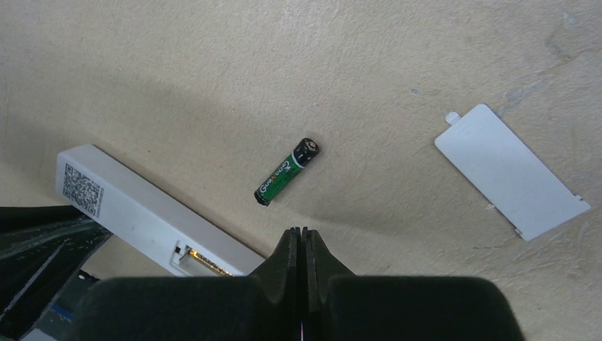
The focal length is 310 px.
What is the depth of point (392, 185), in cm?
14.4
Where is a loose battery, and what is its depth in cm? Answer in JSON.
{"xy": [287, 171], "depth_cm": 14.8}
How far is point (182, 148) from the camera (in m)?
0.173
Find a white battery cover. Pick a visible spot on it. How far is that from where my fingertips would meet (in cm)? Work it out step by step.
Where the fingertips would meet: at (302, 229), depth ~ 14.8 cm
White battery cover: at (512, 170), depth ~ 12.3 cm
Forward = object depth - fingertip depth = 12.3 - 14.8 = -2.5 cm
Right of the fingertips ~ 8.4 cm
Down from the fingertips ~ -2.8 cm
Distance = sqrt(forward**2 + right**2 + down**2) = sqrt((-2.5)**2 + 8.4**2 + (-2.8)**2) = 9.2 cm
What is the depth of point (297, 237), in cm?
12.5
